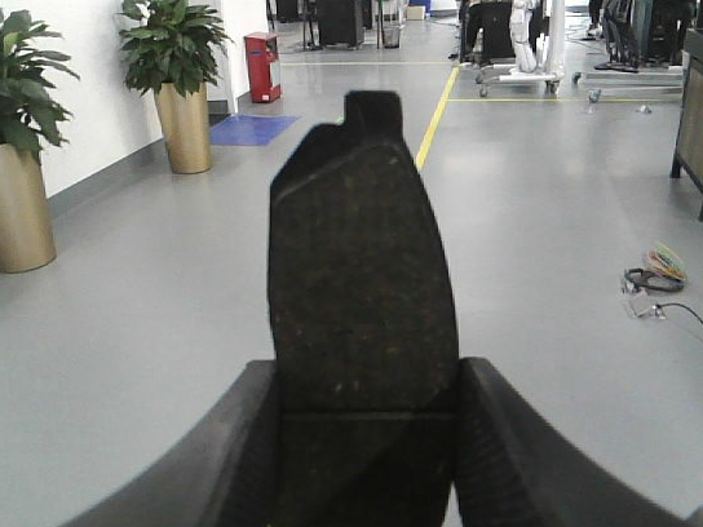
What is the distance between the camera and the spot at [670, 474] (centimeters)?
I'd estimate 153.1 centimeters.
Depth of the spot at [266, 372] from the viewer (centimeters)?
The spot at [266, 372] sits about 11.5 centimeters away.
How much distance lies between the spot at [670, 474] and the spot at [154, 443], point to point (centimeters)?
It comes to 128.6 centimeters.
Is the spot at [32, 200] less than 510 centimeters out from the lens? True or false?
True
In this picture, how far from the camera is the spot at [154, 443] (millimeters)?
Looks like 1703 millimeters.
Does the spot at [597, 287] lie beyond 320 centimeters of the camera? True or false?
False
